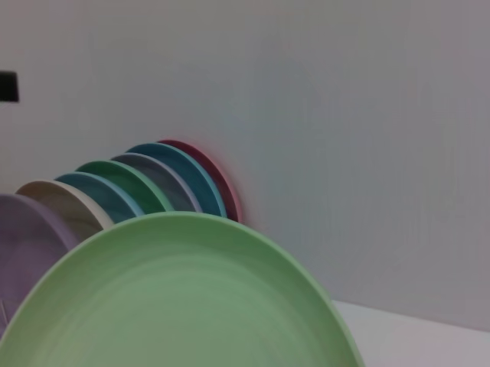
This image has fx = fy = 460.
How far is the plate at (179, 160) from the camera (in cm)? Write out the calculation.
True size: about 12.0 cm
Opposite edges: (146, 143), (223, 205)
Size in the image = sqrt((223 - 146)^2 + (205 - 143)^2) = 99 px
Distance from the camera = focal length * true size / size in the image = 460 * 12.0 / 99 = 55.8 cm
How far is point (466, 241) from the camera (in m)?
0.45
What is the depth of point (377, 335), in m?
0.48
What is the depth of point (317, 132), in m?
0.48
